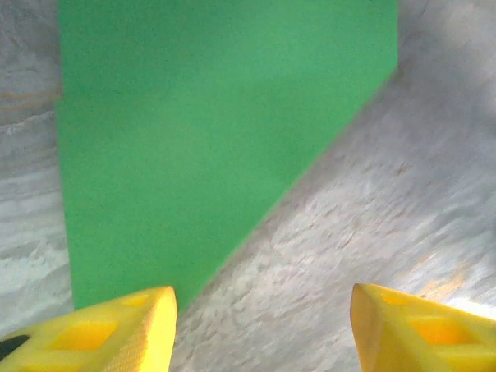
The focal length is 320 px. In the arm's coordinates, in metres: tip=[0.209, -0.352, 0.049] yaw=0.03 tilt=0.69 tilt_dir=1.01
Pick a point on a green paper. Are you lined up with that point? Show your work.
Green paper: pixel (213, 124)
Spot straight below the gripper: (226, 283)
Gap right in the picture ≈ -0.008 m
Gap up in the picture ≈ 0.057 m
Picture right, in the arm's axes = (cos(yaw), sin(yaw)) = (cos(0.03), sin(0.03)) = (1.000, 0.030)
Picture up, in the arm's axes = (-sin(yaw), cos(yaw)) = (-0.030, 1.000)
Move = gap right × picture right + gap up × picture up = -0.008 × (1.000, 0.030) + 0.057 × (-0.030, 1.000) = (-0.010, 0.057) m
New position = tip + move = (0.209, -0.352) + (-0.010, 0.057) = (0.199, -0.295) m
Distance to move = √((-0.010)² + 0.057²) = 0.058 m
Lined up (within 0.02 m)? 0.058 ≥ 0.02, so no
